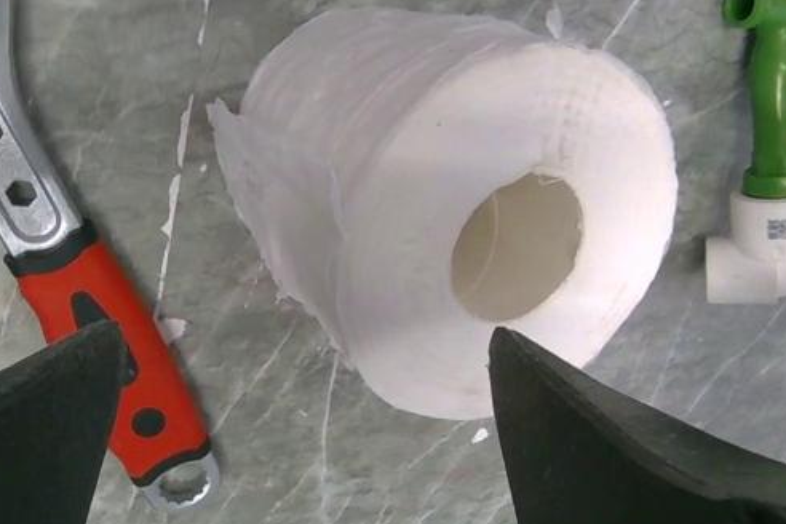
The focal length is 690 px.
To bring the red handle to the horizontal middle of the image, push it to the right.
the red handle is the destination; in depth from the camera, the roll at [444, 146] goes farther
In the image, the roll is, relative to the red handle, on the right.
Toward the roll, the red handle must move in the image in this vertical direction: up.
